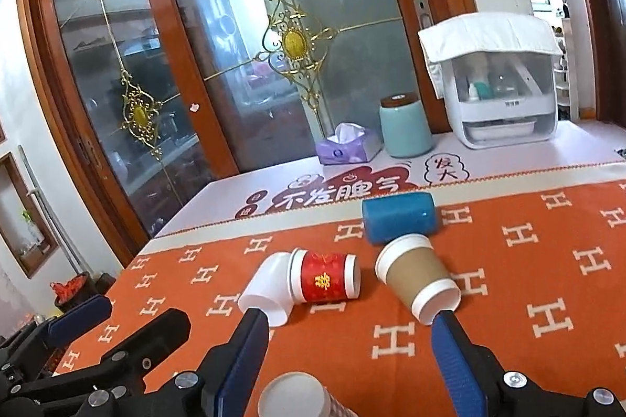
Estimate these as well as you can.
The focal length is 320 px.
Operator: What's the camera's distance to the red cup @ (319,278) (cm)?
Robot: Roughly 37.2 centimeters.
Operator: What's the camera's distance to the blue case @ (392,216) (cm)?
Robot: Roughly 44.8 centimeters.
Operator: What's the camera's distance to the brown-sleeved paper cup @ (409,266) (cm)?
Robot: Roughly 33.4 centimeters.
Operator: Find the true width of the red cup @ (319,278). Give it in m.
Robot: Roughly 0.057 meters.
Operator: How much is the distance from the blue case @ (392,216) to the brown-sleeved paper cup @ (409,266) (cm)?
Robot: Roughly 12.8 centimeters.
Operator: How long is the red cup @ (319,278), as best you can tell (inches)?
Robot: Roughly 3.3 inches.
